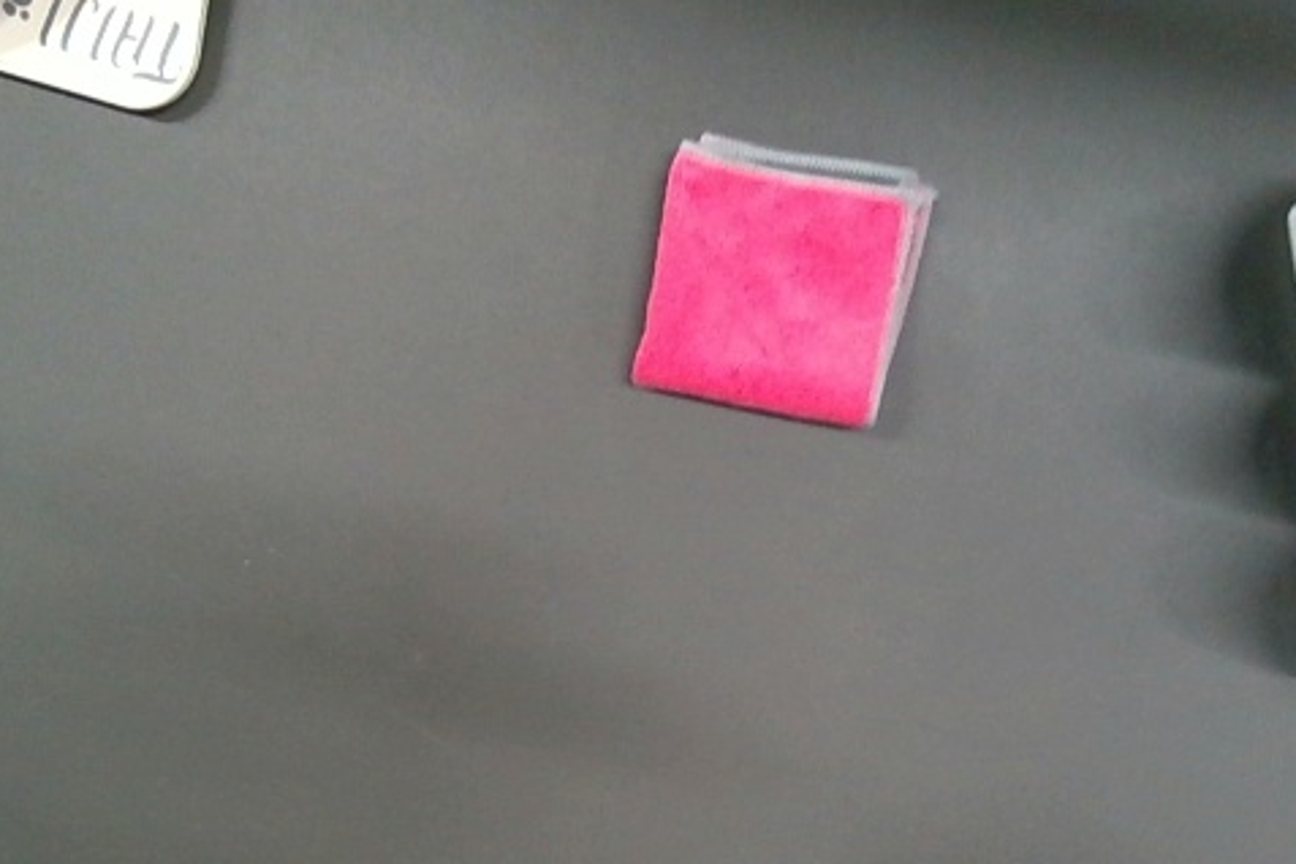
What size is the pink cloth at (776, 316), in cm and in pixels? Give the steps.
True span: about 12.1 cm
Edge pixels: (759, 410), (805, 156)
Apparent span = sqrt((805 - 759)^2 + (410 - 156)^2) = 258 px
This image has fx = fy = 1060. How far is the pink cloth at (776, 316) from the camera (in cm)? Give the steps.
Distance from the camera = focal length * true span / apparent span = 1060 * 12.1 / 258 = 49.7 cm
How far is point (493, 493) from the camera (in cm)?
56.4
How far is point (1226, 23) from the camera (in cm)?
46.3
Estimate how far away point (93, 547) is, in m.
0.61
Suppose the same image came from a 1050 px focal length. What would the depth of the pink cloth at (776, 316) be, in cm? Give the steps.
Distance from the camera = focal length * true span / apparent span = 1050 * 12.1 / 258 = 49.2 cm
